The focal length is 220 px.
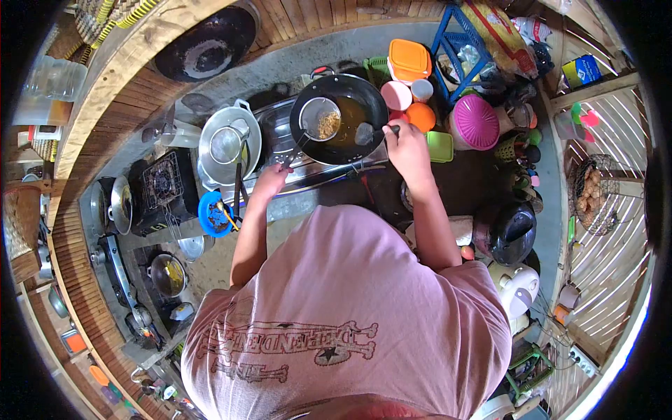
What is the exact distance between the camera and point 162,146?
863mm

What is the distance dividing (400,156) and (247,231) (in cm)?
38.5

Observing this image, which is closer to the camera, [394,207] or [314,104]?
[314,104]

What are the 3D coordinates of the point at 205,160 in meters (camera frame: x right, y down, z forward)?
(-0.511, -0.167, 0.739)

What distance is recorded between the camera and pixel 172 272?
162.1 cm

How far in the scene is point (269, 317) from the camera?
0.228 m

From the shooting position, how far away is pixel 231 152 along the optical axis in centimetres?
75.4

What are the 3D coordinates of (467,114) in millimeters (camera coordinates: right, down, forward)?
(490, -323, 627)

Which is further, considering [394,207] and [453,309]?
[394,207]

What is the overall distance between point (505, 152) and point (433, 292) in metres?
0.814

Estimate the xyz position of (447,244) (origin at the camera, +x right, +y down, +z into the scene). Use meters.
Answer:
(0.251, 0.093, 0.421)

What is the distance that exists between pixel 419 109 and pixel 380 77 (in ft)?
0.778

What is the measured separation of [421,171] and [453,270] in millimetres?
213

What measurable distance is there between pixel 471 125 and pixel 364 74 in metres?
0.508

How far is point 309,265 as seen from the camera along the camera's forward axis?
1.014ft

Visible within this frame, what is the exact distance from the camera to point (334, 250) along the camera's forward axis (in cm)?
33.8

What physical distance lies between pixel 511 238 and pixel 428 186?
0.522m

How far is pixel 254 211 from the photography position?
49.4 cm

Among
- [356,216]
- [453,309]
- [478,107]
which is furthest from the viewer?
[478,107]

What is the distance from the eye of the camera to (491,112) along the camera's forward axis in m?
0.603

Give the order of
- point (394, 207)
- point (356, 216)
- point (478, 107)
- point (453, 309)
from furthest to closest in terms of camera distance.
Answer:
point (394, 207) > point (478, 107) > point (356, 216) > point (453, 309)

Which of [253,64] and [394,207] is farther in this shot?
[394,207]

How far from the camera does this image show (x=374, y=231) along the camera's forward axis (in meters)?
0.393
